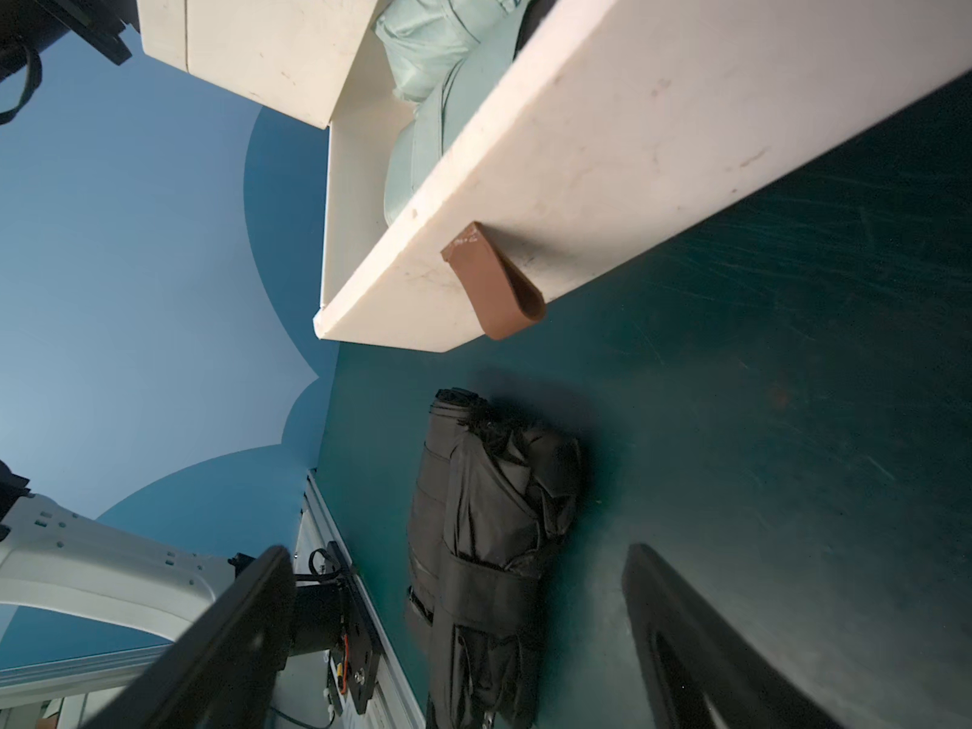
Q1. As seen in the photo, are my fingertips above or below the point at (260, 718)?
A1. Above.

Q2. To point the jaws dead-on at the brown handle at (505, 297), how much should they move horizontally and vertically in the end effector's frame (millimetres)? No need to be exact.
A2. 17 millimetres to the right, 45 millimetres up.

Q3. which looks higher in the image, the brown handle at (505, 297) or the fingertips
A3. The brown handle at (505, 297).

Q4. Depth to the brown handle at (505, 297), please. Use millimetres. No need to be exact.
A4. ~123 millimetres.

